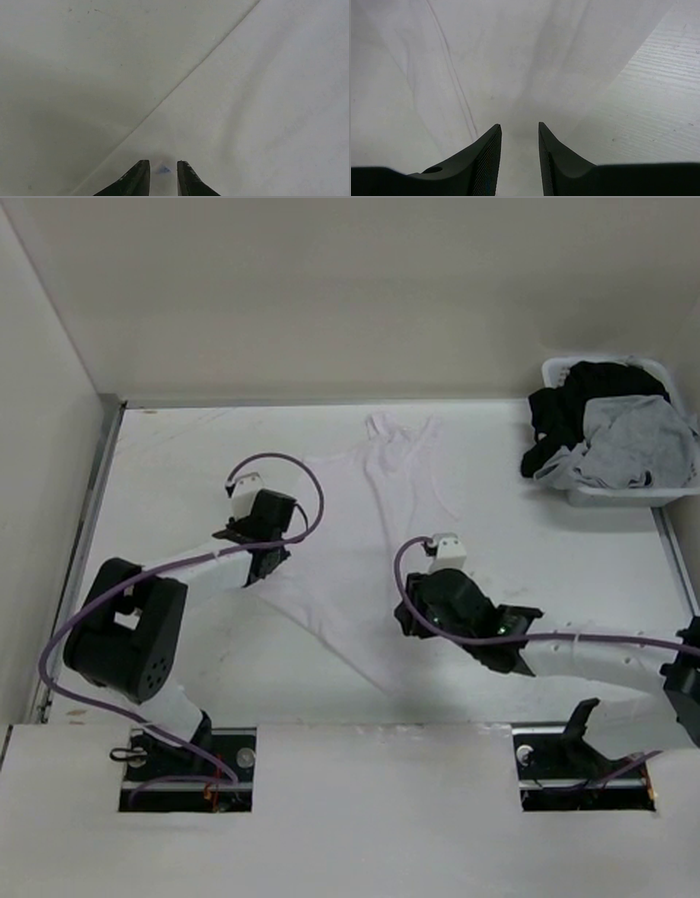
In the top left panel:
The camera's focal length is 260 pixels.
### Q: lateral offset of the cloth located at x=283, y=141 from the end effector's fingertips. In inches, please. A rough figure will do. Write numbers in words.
three inches to the right

